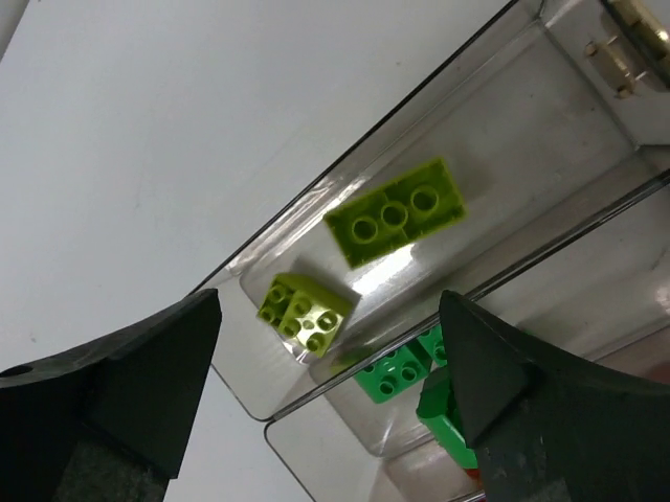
(1) nearer the camera? the point at 92,85 or the point at 406,279
Tell me briefly.
Solution: The point at 406,279 is nearer the lens.
(2) Looking at this photo, what's the depth of the point at 312,21? Tell me briefly.
Solution: The depth is 21.9 centimeters.
(3) What's the camera's distance to the point at 129,129? Tell me briefly.
Solution: Somewhere near 27.1 centimeters.
(4) Please tell me whether the point at 237,345 or the point at 10,318 is farther from the camera. Tell me briefly.
Solution: My answer is the point at 10,318.
(5) how far away is the point at 333,199 from the camera in this shot
Tell me briefly.
Solution: The point at 333,199 sits about 23.7 centimeters away.
(6) Taking depth into account, what's the distance between the point at 10,318 and the point at 406,279? Tell me briefly.
Solution: Around 35.2 centimeters, point to point.
(7) distance from the point at 129,129 to the point at 237,345? Tell me briefly.
Solution: Best guess: 16.0 centimeters.
